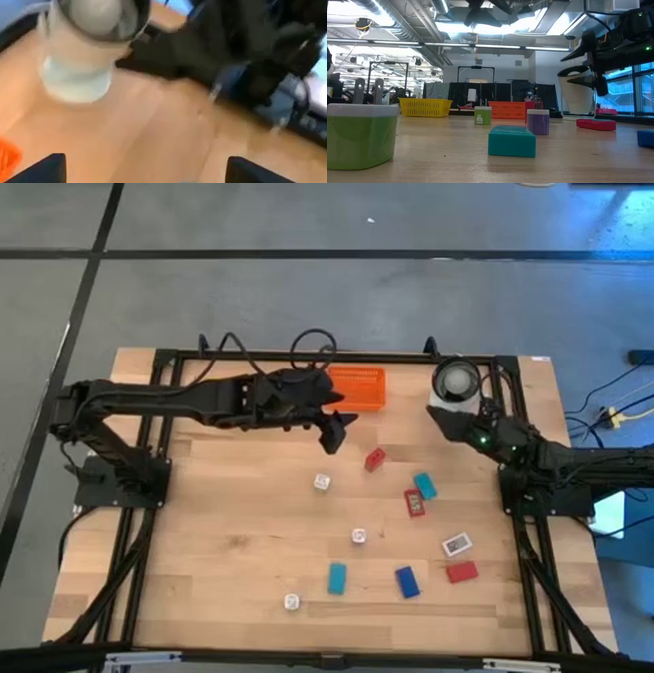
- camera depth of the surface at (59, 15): 347 mm
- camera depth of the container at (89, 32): 385 mm
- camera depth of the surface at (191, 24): 314 mm
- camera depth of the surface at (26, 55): 511 mm
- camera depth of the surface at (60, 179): 93 mm
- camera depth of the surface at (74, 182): 395 mm
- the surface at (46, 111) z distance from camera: 452 mm
